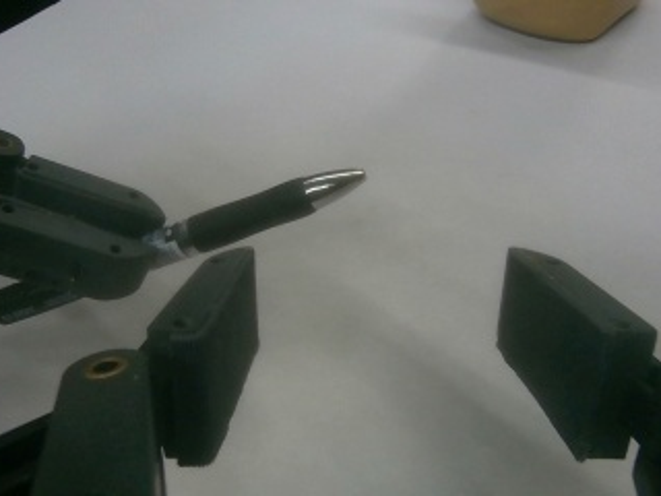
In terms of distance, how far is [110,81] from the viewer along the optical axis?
30.0 centimetres

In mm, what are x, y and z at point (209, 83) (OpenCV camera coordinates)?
(-72, -98, 269)

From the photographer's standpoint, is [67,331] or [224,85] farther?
[224,85]

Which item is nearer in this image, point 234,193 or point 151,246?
point 151,246

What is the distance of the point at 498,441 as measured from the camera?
0.387ft

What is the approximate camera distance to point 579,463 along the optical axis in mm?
111

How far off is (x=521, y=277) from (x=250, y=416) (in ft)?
0.300

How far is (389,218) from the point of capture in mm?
174

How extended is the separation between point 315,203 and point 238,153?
109mm

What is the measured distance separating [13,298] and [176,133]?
0.126m

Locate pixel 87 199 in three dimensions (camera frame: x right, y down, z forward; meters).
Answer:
(-0.071, -0.014, 0.133)

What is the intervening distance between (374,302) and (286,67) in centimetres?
17.1

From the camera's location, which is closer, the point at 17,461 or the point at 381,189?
the point at 17,461

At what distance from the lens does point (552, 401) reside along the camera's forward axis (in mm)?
80

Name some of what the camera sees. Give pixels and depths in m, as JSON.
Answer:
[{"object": "pen", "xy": [273, 205], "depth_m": 0.126}]

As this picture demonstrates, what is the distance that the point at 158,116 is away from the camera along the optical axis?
25.9cm

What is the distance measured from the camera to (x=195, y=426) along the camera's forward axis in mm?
67

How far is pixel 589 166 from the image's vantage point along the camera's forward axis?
0.550 ft
